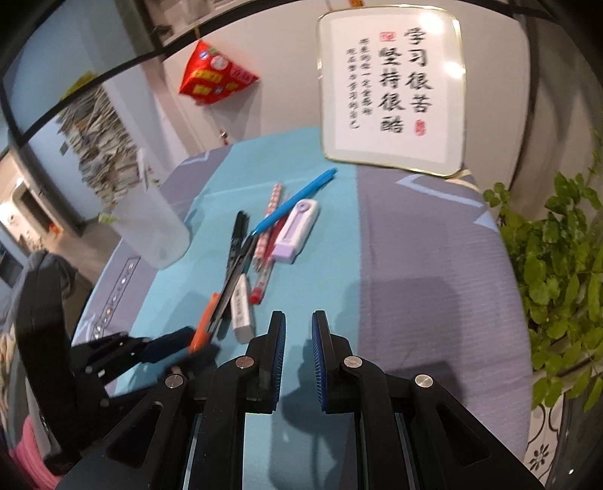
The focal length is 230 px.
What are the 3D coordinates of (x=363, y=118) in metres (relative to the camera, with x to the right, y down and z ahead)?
(0.081, -0.179, 0.252)

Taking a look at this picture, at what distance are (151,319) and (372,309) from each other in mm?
232

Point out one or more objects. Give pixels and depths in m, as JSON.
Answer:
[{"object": "orange pen", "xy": [204, 324], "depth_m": 0.186}]

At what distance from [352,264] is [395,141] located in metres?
0.173

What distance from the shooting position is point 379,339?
0.155m

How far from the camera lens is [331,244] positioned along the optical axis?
219 millimetres

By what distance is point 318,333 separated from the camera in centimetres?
9.8

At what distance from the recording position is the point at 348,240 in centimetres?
21.6

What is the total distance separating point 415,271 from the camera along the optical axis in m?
0.178

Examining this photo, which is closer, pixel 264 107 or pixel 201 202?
pixel 201 202

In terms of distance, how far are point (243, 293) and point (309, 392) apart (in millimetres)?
100

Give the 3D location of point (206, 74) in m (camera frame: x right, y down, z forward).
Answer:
(-0.217, -0.427, 0.382)

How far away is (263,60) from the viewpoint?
434 mm

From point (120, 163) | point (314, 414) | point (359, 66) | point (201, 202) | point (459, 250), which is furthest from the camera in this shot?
point (120, 163)

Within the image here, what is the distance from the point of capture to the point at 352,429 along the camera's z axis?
0.393 ft

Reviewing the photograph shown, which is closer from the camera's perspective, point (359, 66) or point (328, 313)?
point (328, 313)

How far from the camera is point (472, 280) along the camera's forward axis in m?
0.156

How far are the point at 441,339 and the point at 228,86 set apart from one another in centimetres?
64.4
